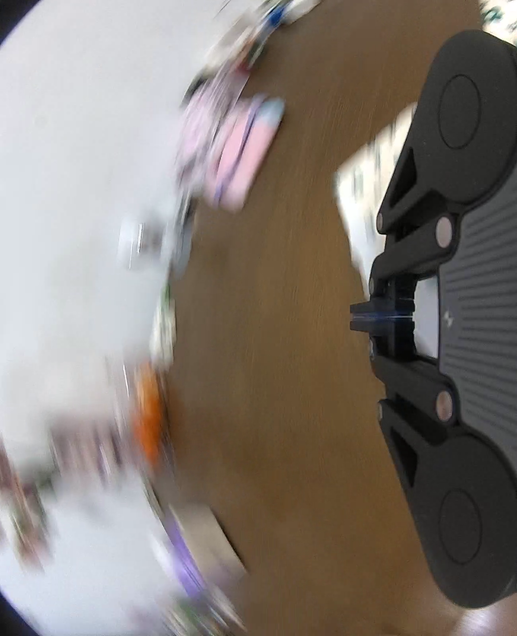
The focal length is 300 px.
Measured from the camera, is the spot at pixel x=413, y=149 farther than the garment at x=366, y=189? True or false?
False
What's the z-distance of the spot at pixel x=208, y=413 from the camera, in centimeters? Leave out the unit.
38.8
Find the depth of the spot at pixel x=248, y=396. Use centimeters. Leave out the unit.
32.4
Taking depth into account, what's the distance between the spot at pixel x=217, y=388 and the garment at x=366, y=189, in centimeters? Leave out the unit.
29.8
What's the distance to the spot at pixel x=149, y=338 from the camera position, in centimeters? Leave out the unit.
61.9
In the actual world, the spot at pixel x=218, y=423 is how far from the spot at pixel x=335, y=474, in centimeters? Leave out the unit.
19.2
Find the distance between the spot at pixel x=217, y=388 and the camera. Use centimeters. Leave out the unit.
37.6
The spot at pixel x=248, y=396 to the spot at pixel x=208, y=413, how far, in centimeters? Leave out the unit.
10.2
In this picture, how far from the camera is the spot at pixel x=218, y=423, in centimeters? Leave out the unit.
36.6
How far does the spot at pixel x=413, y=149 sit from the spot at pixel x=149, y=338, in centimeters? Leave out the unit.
65.7
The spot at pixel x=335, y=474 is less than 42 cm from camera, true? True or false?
True
